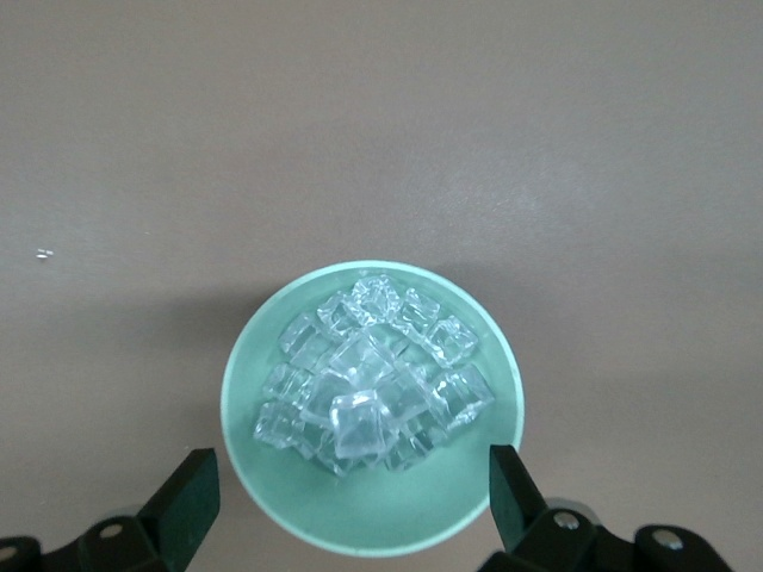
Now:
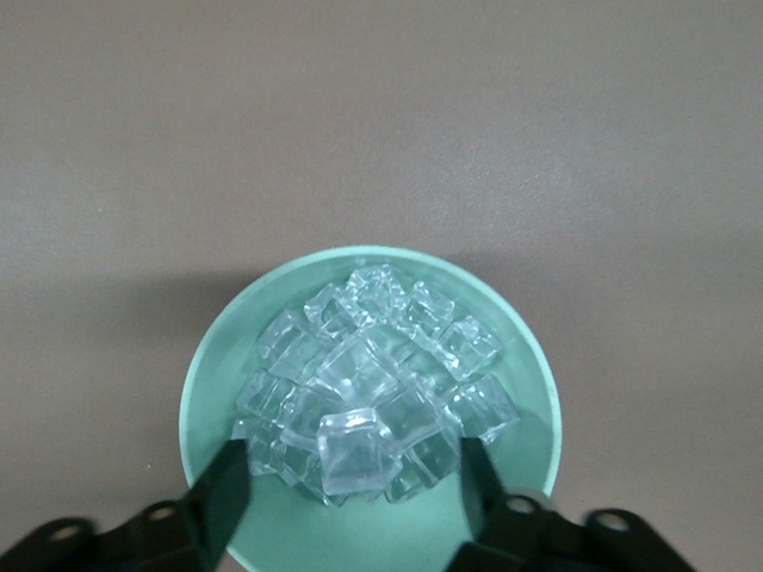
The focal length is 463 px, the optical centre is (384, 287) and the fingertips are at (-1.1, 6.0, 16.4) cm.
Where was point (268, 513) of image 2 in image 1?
[290, 479]
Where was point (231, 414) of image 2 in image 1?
[259, 398]
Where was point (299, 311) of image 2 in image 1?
[313, 314]
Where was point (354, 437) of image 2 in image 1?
[359, 411]
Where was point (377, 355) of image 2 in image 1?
[378, 348]
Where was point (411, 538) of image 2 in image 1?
[407, 498]
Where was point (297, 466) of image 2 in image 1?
[313, 440]
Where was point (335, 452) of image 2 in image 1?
[345, 425]
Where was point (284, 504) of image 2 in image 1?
[302, 473]
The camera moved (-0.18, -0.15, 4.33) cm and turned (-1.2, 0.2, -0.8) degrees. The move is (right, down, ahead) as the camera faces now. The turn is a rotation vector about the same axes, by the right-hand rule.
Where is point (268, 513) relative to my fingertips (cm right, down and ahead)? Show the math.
Match in image 1: (290, 479)
Lens distortion: small
Corrected for the turn = (290, 479) rotated by (1.2, -0.2, 0.8) degrees = (287, 467)
Shift in y = 467 - 513 = -46 px
Pixels from centre = 467 - 287 = 180 px
Depth = (focal length · move down - pixels from centre · move ahead) / shift = (463 · (-0.15) - 180 · 4.33) / (-46) = (-69.45 - 779.4) / (-46) = -848.85 / (-46) = 18.5 cm
Right of the camera = (x - centre x) · depth / focal length = (268 - 384) · 18.5 / 463 = -4.6 cm
Down from the camera = (y - centre y) · depth / focal length = (513 - 287) · 18.5 / 463 = 9.0 cm
From the fingertips = (right, down, depth) - fingertips = (-4.6, 9.0, 18.5) - (-1.1, 6.0, 16.4) = (-3.5, 3.0, 2.1) cm
Between the fingers? no
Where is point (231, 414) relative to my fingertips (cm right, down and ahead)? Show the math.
Match in image 1: (259, 398)
Lens distortion: small
Corrected for the turn = (259, 398) rotated by (1.2, -0.2, 0.8) degrees = (256, 386)
Shift in y = 386 - 414 = -28 px
Pixels from centre = 386 - 287 = 99 px
Depth = (focal length · move down - pixels from centre · move ahead) / shift = (463 · (-0.15) - 99 · 4.33) / (-28) = (-69.45 - 428.67) / (-28) = -498.12 / (-28) = 17.8 cm
Right of the camera = (x - centre x) · depth / focal length = (231 - 384) · 17.8 / 463 = -5.9 cm
Down from the camera = (y - centre y) · depth / focal length = (414 - 287) · 17.8 / 463 = 4.9 cm
From the fingertips = (right, down, depth) - fingertips = (-5.9, 4.9, 17.8) - (-1.1, 6.0, 16.4) = (-4.8, -1.1, 1.4) cm
Between the fingers? no
